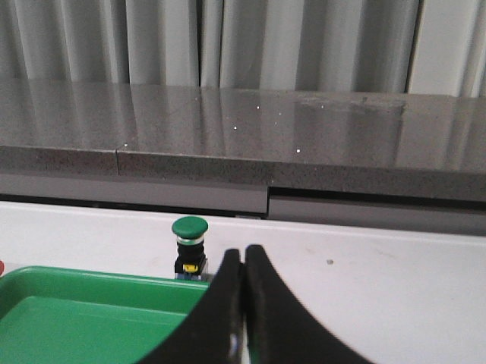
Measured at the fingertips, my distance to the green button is 11 inches.
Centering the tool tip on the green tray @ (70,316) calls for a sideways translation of 7 inches left.
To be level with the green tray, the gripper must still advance 8 inches.
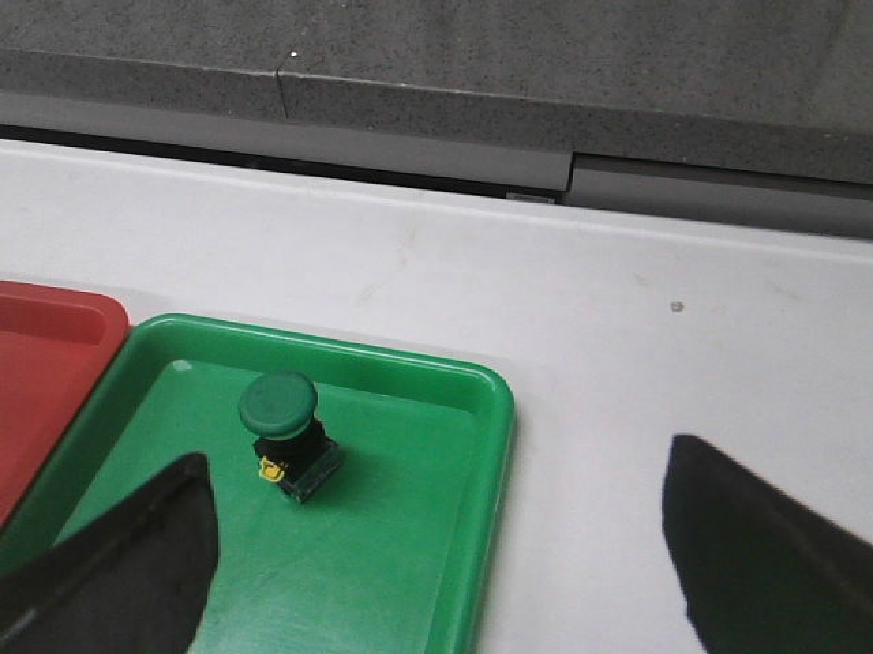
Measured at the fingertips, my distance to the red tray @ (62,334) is 17 inches.
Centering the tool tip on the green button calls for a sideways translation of 3 inches left.
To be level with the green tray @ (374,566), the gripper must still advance 7 inches.
